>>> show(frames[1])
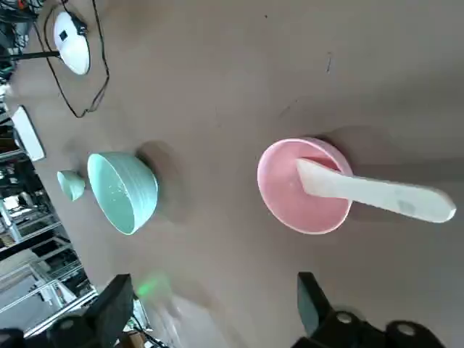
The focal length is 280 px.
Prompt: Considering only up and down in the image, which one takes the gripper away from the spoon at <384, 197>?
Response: down

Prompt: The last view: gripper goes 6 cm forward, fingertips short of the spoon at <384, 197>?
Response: yes

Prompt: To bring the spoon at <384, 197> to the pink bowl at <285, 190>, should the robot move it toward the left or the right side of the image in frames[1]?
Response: left

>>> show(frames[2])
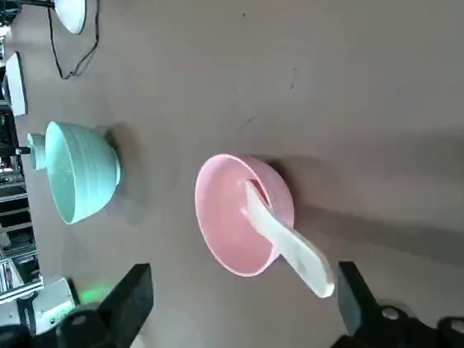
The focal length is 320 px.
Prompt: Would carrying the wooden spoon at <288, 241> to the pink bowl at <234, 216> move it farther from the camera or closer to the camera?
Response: farther

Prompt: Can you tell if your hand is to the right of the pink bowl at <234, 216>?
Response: yes

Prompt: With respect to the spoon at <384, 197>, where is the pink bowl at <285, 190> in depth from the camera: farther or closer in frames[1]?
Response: farther

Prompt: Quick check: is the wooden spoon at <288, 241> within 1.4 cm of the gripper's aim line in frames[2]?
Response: no

